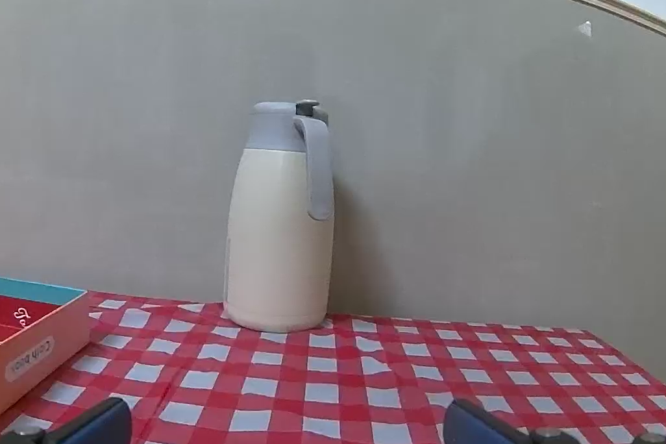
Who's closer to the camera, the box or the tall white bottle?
The box

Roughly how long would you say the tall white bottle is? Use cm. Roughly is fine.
26 centimetres

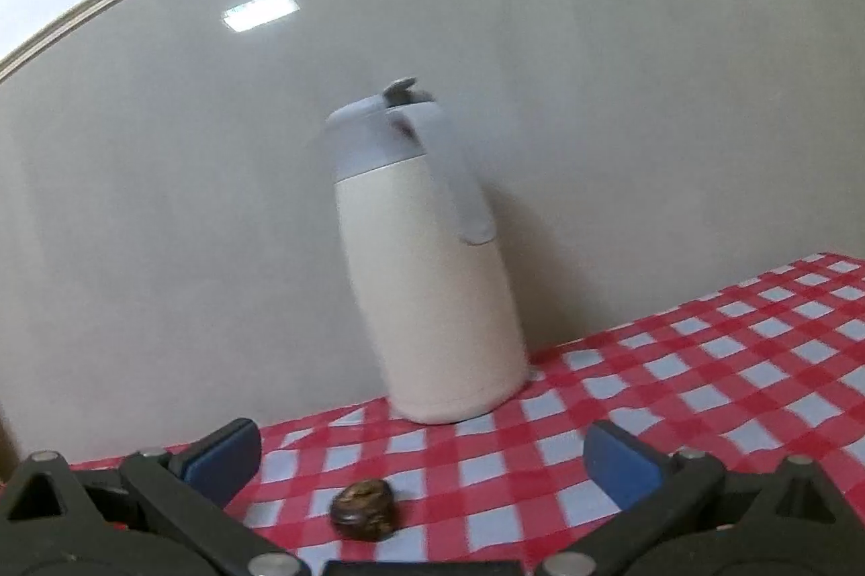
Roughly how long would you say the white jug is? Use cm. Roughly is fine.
26 centimetres

